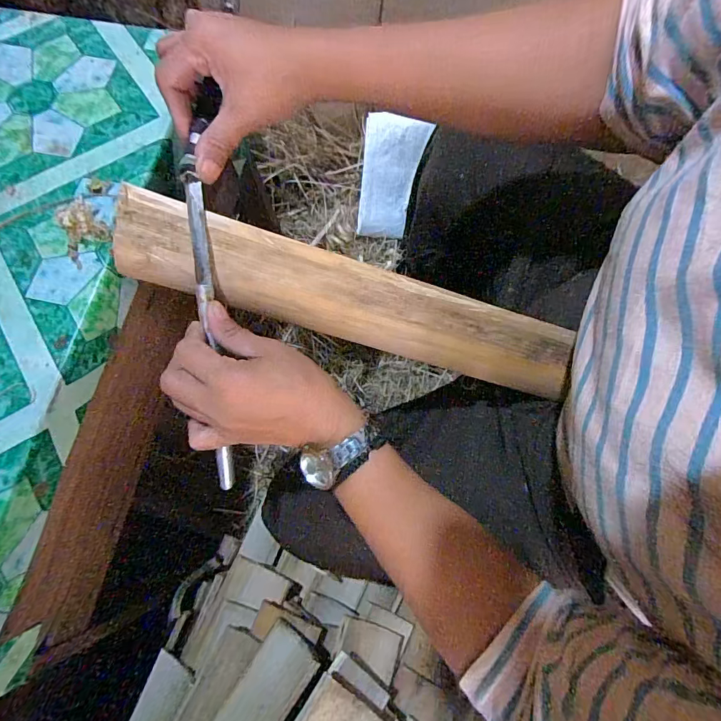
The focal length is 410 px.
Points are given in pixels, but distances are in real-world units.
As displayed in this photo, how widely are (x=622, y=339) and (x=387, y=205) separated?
19.88 inches

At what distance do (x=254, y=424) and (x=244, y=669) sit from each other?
299 mm

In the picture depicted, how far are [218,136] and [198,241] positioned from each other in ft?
0.238

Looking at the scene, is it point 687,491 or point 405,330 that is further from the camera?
point 405,330

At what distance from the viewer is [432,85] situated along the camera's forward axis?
0.299 metres

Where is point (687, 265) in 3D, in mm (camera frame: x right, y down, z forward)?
(165, -48, 206)

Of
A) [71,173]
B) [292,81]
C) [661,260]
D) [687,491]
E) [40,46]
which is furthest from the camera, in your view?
[40,46]

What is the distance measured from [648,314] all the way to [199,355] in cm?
26.9

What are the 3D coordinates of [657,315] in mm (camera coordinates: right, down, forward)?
(159, -24, 219)

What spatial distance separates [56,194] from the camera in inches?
12.98

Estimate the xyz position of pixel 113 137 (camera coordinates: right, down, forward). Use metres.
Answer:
(-0.209, -0.189, 0.346)

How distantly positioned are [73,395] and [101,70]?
29.5cm

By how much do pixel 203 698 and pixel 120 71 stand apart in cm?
60.2

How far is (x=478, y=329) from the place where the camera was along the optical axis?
343 millimetres

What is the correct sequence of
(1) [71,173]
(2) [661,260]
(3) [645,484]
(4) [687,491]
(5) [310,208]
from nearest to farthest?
(4) [687,491]
(3) [645,484]
(2) [661,260]
(1) [71,173]
(5) [310,208]

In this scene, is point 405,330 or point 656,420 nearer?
point 656,420

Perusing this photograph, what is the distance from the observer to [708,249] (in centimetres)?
19.7

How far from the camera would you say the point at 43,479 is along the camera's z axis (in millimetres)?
287

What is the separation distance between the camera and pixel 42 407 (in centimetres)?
27.7

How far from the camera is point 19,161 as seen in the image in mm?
335

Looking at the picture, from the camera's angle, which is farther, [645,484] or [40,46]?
[40,46]

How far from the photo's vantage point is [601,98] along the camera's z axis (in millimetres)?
287

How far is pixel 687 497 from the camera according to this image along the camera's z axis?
0.179 m
